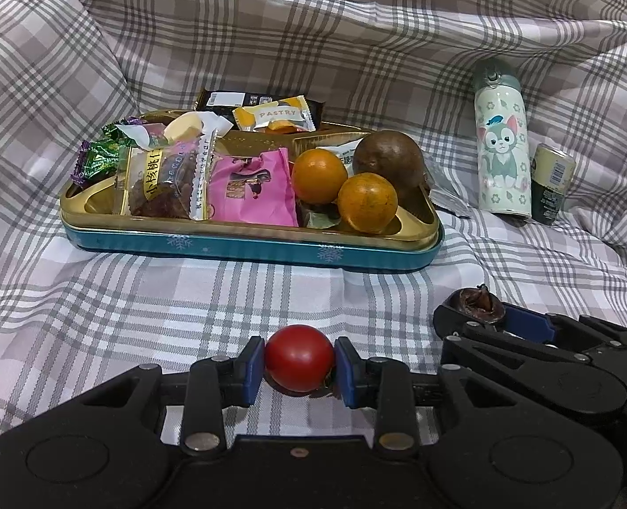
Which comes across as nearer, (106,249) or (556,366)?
(556,366)

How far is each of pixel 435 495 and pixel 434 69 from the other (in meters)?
0.412

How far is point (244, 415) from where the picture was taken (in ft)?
0.480

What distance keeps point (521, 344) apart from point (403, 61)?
1.105ft

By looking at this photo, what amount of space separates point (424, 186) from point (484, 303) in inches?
4.73

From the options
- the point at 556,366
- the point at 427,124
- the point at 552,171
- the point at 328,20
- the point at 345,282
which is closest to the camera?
the point at 556,366

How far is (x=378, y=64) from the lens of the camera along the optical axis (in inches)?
13.29

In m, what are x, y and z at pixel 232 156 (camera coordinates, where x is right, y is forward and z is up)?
(-0.061, 0.238, 0.075)

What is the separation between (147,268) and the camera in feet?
0.677

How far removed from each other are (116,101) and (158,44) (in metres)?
0.084

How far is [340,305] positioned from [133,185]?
0.540 feet

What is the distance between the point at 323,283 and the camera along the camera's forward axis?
21.4cm

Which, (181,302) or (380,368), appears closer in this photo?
(380,368)

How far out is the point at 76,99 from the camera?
24.8cm

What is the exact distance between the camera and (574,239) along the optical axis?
0.330 metres

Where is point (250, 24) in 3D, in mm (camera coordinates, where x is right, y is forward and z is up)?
(-64, 282, 245)

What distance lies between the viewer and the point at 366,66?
342 millimetres

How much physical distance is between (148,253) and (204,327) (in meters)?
0.078

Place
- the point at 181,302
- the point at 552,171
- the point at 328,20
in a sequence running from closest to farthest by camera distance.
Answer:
1. the point at 181,302
2. the point at 328,20
3. the point at 552,171

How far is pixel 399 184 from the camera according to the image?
0.249m

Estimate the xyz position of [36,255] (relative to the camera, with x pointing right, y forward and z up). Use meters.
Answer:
(-0.219, 0.194, 0.002)

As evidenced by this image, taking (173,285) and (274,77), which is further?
(274,77)

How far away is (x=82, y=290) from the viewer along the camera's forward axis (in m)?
0.176
